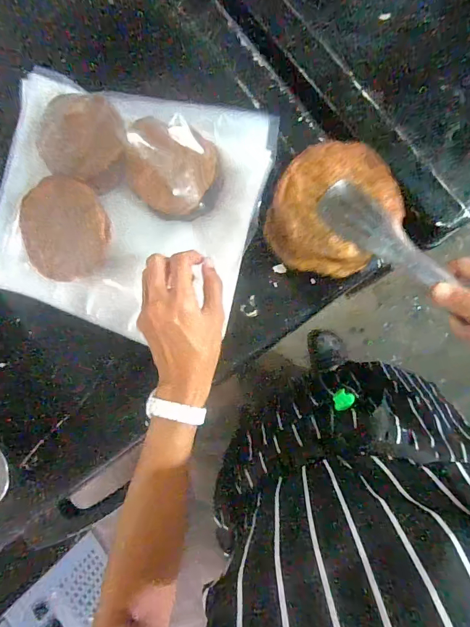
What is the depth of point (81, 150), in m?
0.426
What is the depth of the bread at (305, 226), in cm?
33.6
